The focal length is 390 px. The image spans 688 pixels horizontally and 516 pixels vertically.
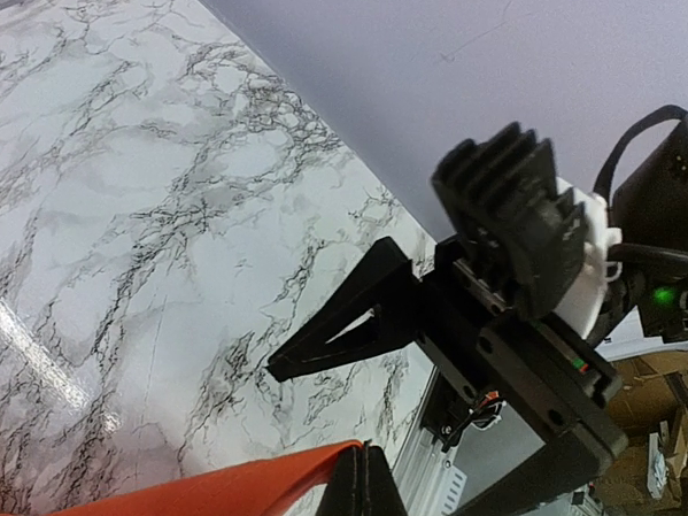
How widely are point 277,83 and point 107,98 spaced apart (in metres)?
0.237

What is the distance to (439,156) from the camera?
529 millimetres

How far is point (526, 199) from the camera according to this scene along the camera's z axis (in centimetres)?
8.0

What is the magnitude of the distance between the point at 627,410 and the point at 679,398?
1.331 ft

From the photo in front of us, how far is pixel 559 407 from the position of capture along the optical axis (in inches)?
4.59

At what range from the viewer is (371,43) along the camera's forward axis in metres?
0.468

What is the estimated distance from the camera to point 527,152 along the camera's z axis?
82mm

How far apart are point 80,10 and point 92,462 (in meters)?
0.491

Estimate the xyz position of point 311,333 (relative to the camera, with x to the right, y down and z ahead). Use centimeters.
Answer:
(-1.4, 3.3, 16.7)

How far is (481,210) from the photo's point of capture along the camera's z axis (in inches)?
3.49

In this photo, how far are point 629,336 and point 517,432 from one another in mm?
258

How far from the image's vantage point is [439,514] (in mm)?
390

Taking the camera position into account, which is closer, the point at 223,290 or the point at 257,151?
the point at 223,290

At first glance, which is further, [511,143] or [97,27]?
[97,27]

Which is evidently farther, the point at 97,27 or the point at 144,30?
the point at 144,30

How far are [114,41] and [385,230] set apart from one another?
0.425 metres

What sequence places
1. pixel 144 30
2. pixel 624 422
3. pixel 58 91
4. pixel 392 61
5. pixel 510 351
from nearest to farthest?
1. pixel 510 351
2. pixel 58 91
3. pixel 144 30
4. pixel 392 61
5. pixel 624 422

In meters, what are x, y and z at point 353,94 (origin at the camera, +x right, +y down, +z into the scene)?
(0.012, -0.236, 0.527)

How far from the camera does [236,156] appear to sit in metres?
0.409

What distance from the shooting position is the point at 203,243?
1.153 ft

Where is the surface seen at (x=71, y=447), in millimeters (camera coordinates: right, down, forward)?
(-206, 141, 218)

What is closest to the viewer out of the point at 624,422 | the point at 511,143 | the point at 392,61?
the point at 511,143

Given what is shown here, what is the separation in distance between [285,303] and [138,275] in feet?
0.479
